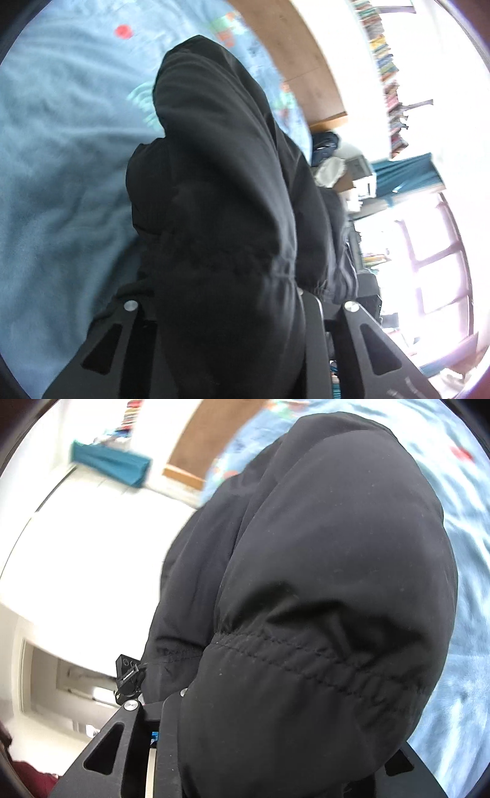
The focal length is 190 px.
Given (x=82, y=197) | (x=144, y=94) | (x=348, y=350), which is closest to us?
(x=348, y=350)

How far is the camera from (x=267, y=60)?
34.69 inches

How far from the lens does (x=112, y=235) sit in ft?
0.40

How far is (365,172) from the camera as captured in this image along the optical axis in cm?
157.2

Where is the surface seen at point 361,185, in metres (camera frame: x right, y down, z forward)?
(1.212, -0.220, 1.642)

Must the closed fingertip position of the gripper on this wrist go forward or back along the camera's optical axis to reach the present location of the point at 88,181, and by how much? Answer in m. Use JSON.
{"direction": "back", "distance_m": 0.023}

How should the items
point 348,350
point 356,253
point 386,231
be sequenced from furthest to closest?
1. point 386,231
2. point 356,253
3. point 348,350

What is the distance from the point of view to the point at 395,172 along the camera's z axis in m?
1.69

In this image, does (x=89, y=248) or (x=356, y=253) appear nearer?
(x=89, y=248)

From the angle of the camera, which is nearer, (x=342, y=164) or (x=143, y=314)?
(x=143, y=314)

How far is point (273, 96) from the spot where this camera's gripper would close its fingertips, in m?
1.01

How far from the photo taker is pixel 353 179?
161.6cm

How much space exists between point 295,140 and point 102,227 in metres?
1.11

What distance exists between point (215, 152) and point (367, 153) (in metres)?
2.13

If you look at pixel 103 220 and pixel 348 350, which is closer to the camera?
pixel 348 350

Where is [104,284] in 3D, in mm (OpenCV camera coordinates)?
(-103, 57, 104)

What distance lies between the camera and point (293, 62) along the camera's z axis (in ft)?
3.32

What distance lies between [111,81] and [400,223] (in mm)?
2755

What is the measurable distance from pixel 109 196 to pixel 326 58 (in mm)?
1535

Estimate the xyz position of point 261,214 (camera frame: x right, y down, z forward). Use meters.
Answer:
(0.007, 0.003, 0.072)

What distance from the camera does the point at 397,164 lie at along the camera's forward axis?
1.65 meters

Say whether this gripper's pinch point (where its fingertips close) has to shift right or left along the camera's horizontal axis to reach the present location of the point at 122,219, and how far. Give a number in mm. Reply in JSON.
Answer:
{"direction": "left", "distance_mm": 97}

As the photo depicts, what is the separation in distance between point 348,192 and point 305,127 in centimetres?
81.6

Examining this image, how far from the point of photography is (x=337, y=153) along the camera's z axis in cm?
169.2

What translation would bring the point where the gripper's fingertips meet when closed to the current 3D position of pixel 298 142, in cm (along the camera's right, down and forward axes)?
(33.8, -42.6, 94.3)

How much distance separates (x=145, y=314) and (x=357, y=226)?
2.40 meters

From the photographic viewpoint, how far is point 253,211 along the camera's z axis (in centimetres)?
7.2
